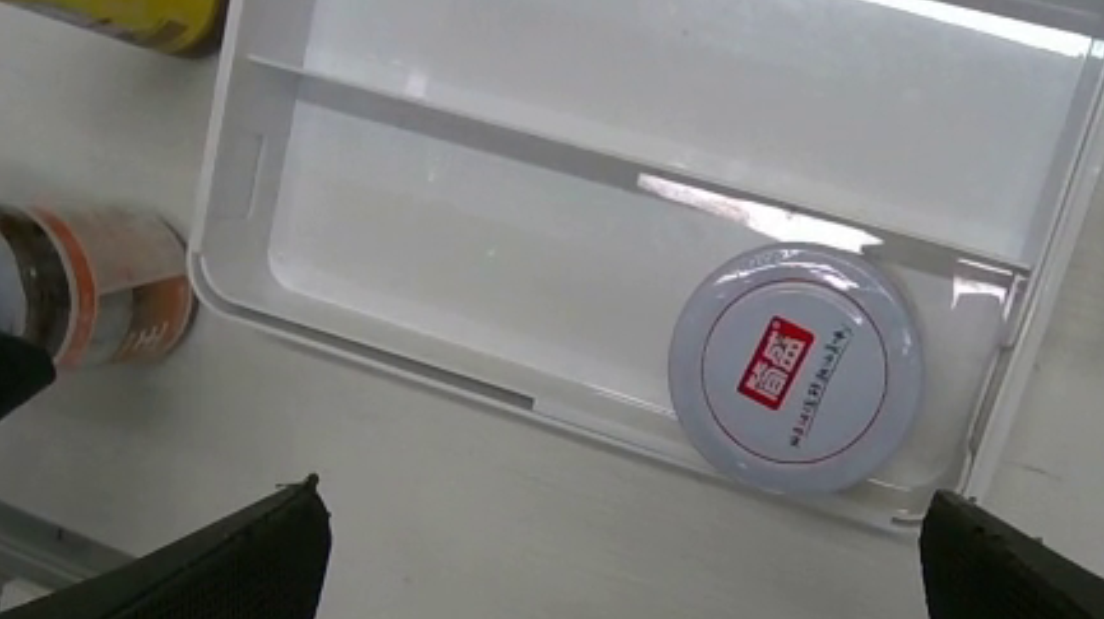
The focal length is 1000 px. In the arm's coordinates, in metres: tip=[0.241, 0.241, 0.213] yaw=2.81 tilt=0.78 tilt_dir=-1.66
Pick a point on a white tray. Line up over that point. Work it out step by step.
White tray: at (580, 39)
Where the gripper would land: (730, 418)
Gap right in the picture: about -0.068 m
Gap up in the picture: about 0.112 m
Picture right, in the arm's axes = (cos(yaw), sin(yaw)) = (cos(2.81), sin(2.81)) = (-0.946, 0.326)
Picture up, in the arm's axes = (-sin(yaw), cos(yaw)) = (-0.326, -0.946)
Move = gap right * picture right + gap up * picture up = -0.068 * (-0.946, 0.326) + 0.112 * (-0.326, -0.946) = (0.028, -0.128) m
New position = tip + move = (0.241, 0.241) + (0.028, -0.128) = (0.269, 0.113) m
Distance to move = sqrt(0.028^2 + (-0.128)^2) = 0.131 m
Already lined up (within 0.02 m)? 0.131 >= 0.02, so no
